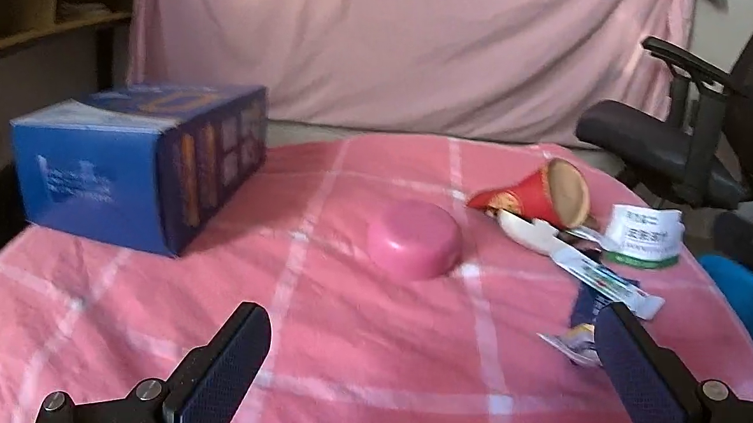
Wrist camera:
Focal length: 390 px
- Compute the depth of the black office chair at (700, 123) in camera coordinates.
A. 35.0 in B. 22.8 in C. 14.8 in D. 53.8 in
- B
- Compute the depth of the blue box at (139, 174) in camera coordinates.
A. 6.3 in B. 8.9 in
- A
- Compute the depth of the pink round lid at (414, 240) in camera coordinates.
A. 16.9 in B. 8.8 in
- B
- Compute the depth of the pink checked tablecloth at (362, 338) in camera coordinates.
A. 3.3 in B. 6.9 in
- B
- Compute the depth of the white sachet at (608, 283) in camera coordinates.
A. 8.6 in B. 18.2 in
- A
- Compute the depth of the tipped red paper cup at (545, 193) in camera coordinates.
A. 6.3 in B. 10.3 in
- B
